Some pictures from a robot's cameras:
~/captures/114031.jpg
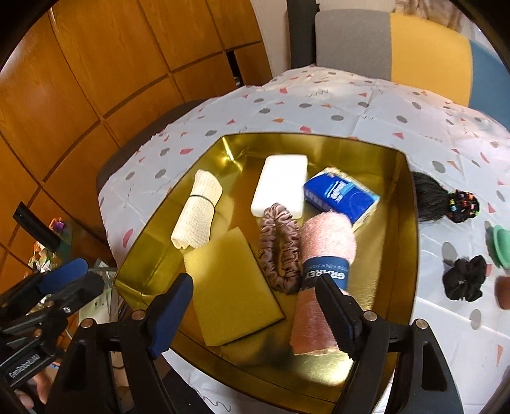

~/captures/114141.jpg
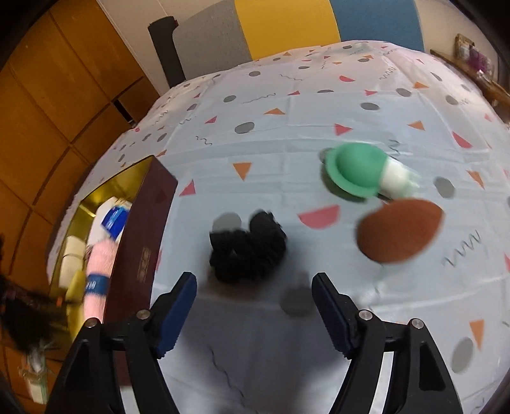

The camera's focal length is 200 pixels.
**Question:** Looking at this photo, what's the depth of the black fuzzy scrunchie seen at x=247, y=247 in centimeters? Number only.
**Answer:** 14.4

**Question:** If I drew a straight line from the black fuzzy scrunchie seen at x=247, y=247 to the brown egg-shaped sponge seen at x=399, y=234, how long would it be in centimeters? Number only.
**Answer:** 11.0

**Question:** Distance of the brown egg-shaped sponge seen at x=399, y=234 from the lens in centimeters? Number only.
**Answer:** 10.7

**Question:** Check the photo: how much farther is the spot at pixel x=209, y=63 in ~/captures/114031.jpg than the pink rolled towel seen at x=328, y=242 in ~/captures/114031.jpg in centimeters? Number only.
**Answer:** 64.4

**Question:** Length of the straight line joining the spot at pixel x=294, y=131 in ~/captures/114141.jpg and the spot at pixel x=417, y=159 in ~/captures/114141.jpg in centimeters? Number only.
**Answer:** 16.3

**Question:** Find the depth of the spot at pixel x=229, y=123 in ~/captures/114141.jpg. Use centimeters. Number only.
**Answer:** 30.3

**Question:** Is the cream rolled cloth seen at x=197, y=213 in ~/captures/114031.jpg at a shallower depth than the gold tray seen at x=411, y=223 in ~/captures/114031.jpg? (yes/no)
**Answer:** No

